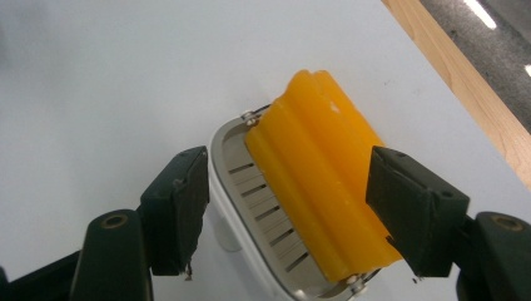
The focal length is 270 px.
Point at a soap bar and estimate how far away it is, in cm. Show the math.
Position in the image: (311, 141)
Opposite edges: (284, 94), (386, 265)
Size in the image = √((386 − 284)² + (265 − 94)²) = 199 px
Physical size ≈ 10.8 cm
Depth = focal length × physical size / size in the image = 270 × 10.8 / 199 = 14.7 cm
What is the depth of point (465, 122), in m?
0.241
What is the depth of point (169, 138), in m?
0.223
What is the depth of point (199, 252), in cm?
19.4
